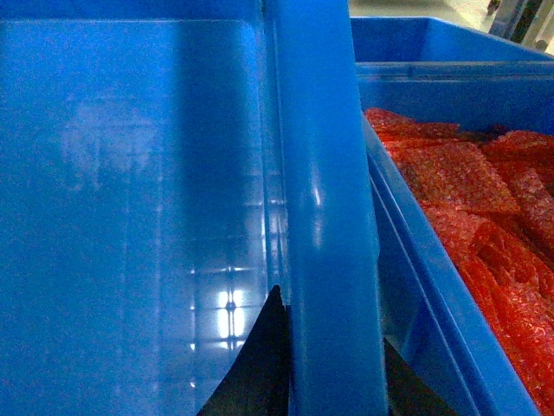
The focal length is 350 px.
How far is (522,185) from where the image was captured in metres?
0.403

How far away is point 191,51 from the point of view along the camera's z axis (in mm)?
259

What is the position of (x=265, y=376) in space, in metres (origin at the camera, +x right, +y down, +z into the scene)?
(-0.004, 0.031, 0.066)

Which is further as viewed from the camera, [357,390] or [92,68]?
[92,68]

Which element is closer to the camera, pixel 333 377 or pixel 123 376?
pixel 333 377

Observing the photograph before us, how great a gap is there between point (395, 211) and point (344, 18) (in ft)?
0.608

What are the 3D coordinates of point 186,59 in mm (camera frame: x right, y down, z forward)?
(-73, -115, 256)

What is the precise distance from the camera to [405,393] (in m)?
0.063

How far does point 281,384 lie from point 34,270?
214mm

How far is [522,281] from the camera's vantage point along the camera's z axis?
29.7 cm

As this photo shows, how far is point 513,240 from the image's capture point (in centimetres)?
33.2

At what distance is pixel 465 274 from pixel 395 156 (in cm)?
19.9

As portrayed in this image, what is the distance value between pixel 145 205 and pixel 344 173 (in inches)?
7.49

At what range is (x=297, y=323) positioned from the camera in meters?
0.066

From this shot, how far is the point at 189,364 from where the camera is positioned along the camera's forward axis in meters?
0.204

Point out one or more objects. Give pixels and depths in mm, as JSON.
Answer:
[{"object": "box", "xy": [131, 217], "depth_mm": 226}]

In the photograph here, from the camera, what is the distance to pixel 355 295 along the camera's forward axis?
0.211ft

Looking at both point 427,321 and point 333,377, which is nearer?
point 333,377
